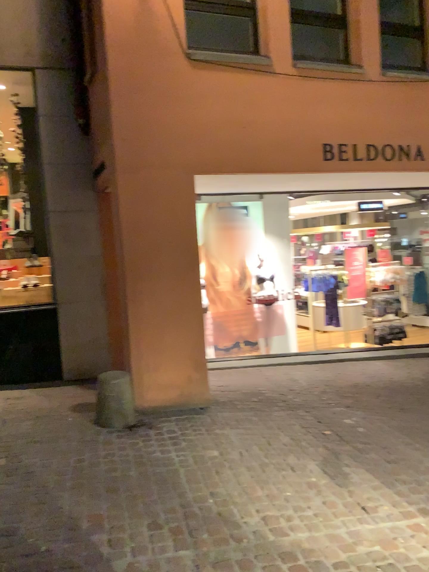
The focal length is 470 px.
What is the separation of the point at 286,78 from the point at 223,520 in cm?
398

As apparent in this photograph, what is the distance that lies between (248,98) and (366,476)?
11.3 ft

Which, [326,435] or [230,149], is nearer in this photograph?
[326,435]

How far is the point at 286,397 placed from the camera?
188 inches

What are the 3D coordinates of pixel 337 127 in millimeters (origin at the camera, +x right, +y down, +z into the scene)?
(1279, -1573, 4891)

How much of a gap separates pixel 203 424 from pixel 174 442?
0.44m

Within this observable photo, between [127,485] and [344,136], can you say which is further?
[344,136]

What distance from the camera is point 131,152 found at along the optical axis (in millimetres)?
4180

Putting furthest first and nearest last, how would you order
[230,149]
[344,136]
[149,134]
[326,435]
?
[344,136] > [230,149] > [149,134] > [326,435]

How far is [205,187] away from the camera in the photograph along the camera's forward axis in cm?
472

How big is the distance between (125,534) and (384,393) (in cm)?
340

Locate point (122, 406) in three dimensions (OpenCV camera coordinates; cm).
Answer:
(-76, 106, 395)

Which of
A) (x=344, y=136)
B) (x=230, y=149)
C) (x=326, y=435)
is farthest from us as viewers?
(x=344, y=136)

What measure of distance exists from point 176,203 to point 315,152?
159 centimetres

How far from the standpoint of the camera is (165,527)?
2527 mm

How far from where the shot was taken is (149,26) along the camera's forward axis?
13.7 feet

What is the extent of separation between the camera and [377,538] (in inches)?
98.3

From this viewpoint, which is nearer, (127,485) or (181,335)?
(127,485)

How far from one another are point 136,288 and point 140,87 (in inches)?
70.2

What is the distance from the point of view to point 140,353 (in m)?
4.28

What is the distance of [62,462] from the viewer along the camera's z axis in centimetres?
324

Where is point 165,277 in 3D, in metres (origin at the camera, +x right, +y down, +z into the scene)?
(-0.44, -0.02, 4.34)

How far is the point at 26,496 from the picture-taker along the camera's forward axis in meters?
2.80
